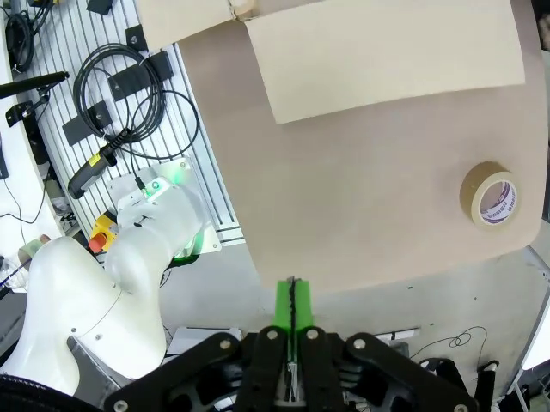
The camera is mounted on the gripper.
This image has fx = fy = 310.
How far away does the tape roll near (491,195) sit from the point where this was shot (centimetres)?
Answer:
41.6cm
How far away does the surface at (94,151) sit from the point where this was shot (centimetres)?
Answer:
65.1cm
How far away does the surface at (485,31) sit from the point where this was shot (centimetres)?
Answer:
25.1cm
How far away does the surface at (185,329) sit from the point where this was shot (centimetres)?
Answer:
209.4cm
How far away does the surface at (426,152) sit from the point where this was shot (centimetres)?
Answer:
43.1cm
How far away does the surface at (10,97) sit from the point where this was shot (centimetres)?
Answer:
55.1cm
